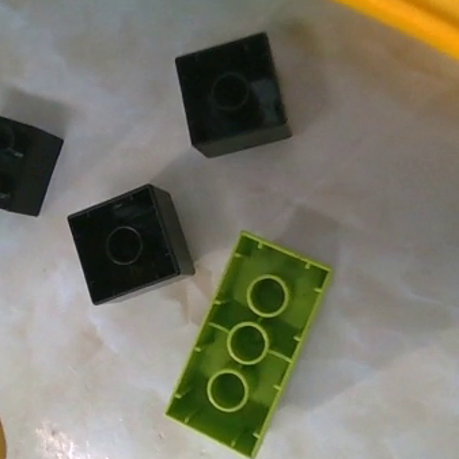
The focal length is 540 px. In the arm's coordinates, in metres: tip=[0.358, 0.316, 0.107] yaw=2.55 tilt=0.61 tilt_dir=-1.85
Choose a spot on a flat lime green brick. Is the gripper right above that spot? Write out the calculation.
Flat lime green brick: at (249, 342)
Where the gripper would land: (305, 364)
Offset right in the image ≈ -0.016 m
Offset up in the image ≈ 0.008 m
Image right, in the arm's axes = (cos(yaw), sin(yaw)) = (cos(2.55), sin(2.55)) = (-0.830, 0.558)
Image up, in the arm's axes = (-sin(yaw), cos(yaw)) = (-0.558, -0.830)
Move = offset right × image right + offset up × image up = -0.016 × (-0.830, 0.558) + 0.008 × (-0.558, -0.830) = (0.009, -0.016) m
Target = tip + move = (0.358, 0.316) + (0.009, -0.016) = (0.367, 0.300) m
Length of the move = √(0.009² + (-0.016)²) = 0.018 m
Lined up (within 0.02 m)? 0.018 < 0.02, so yes
